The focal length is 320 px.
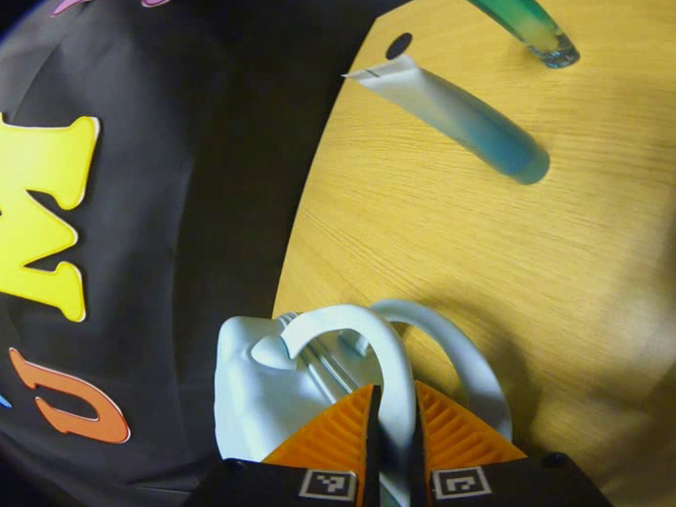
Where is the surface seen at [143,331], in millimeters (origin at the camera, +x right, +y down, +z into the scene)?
(-371, 157, 479)

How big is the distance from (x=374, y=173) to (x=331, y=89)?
0.275 m

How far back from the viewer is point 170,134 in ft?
1.308

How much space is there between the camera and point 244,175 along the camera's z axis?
47.3 centimetres

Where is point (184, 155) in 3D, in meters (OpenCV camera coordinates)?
(-0.247, -0.169, 0.421)

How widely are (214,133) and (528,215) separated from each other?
0.452 meters

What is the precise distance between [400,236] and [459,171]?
84 mm

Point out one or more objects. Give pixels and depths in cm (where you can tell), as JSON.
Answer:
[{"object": "white suitcase", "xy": [253, 384], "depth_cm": 14.8}, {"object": "white-to-blue tube", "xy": [457, 118]}]

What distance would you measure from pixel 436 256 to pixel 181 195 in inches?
15.93

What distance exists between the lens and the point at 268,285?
0.554 m

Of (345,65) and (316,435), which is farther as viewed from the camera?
(345,65)

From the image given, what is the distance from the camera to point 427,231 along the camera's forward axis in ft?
0.776

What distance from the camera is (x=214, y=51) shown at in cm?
36.6

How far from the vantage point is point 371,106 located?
0.354 m

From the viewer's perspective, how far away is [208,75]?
383mm

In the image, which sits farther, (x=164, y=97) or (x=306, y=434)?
(x=164, y=97)

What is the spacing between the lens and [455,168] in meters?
0.219

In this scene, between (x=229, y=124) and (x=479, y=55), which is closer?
(x=479, y=55)
